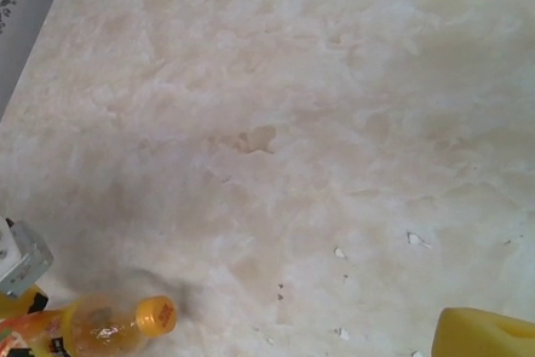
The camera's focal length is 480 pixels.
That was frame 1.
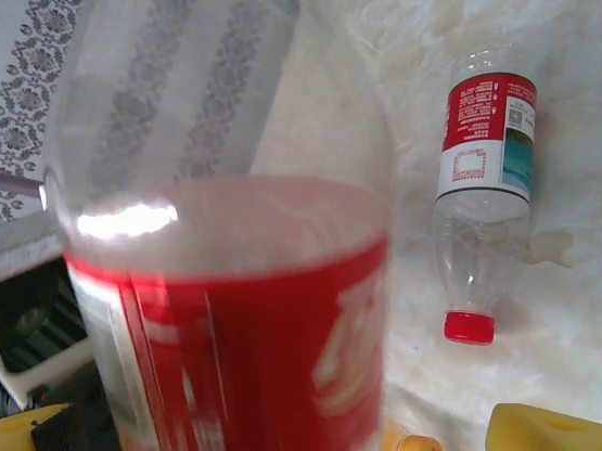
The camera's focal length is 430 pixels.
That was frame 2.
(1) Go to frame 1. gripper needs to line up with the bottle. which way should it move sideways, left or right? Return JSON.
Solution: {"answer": "left"}
